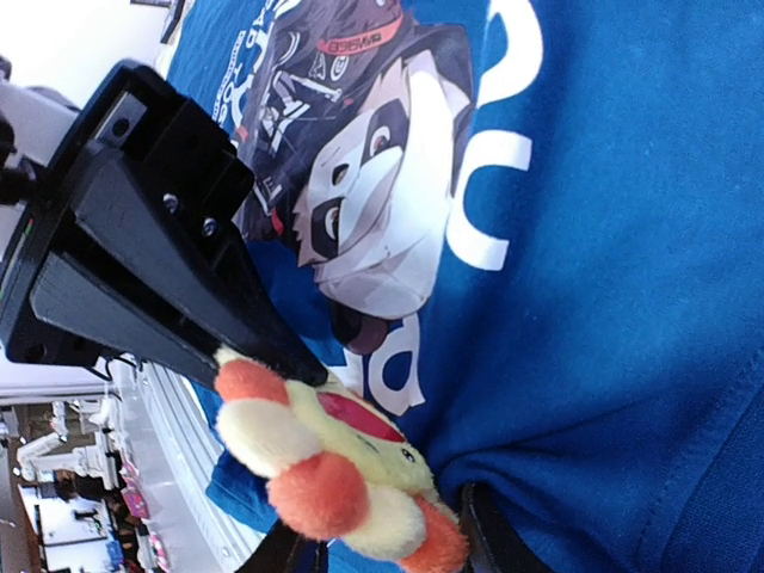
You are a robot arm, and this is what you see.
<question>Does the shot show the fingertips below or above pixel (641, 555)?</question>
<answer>above</answer>
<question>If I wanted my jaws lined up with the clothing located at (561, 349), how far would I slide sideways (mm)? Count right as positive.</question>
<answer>36</answer>
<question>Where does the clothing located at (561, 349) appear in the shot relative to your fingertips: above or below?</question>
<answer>above</answer>
